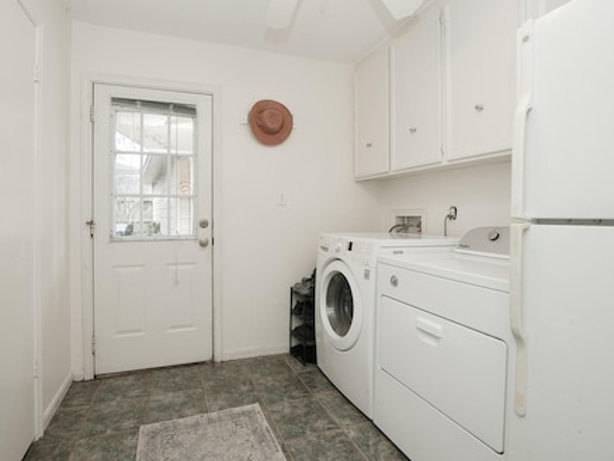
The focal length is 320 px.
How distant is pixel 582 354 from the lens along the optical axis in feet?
2.85

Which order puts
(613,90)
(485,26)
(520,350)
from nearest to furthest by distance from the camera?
(613,90) < (520,350) < (485,26)

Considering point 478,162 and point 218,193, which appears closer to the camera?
point 478,162

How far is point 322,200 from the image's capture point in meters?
2.65

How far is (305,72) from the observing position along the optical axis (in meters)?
2.54

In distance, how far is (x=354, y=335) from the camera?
180 cm

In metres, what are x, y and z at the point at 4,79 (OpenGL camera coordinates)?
(-1.16, 0.58, -1.10)

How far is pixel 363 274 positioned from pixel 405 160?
864 millimetres

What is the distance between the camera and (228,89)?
230 cm

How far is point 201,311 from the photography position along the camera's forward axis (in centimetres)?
231

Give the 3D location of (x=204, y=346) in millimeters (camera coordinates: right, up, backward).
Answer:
(-780, -855, -2323)

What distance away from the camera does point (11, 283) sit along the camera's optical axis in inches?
46.7

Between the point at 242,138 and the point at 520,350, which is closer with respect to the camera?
the point at 520,350

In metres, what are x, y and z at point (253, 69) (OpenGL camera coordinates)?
(-0.43, 1.23, -2.37)

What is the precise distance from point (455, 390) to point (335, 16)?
2127mm

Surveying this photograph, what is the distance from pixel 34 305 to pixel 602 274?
2.07 metres

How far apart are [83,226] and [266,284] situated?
1.33m

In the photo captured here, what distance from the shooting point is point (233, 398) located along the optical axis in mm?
1901

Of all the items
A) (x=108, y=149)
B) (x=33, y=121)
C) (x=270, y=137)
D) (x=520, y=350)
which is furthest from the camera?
(x=270, y=137)

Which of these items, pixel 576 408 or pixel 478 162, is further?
pixel 478 162

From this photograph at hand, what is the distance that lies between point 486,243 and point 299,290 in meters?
1.27

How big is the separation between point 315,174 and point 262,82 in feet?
2.72

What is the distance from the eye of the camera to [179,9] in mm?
1868
